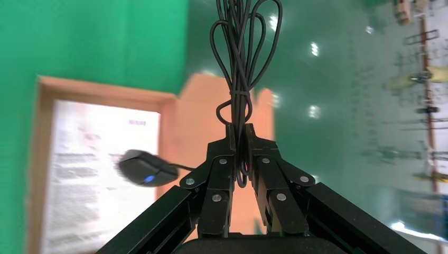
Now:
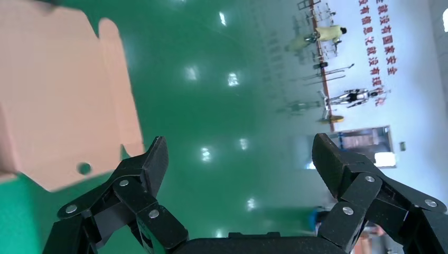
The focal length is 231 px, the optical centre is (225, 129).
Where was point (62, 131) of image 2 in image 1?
hidden
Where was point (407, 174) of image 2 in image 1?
out of view
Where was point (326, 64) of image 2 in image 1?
[436, 109]
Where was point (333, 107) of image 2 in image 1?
[441, 163]
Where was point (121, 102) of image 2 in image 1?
hidden
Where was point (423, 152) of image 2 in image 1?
out of view
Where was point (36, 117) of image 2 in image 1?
hidden
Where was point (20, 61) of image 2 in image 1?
[192, 131]
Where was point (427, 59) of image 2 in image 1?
out of view
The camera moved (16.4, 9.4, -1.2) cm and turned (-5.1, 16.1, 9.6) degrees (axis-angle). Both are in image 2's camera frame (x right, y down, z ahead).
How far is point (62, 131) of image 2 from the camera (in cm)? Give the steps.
In image 1: hidden, so can't triangulate
Estimated depth ≈ 38.3 cm
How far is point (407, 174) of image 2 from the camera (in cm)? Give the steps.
In image 1: out of view, so can't triangulate
Estimated depth ≈ 362.0 cm
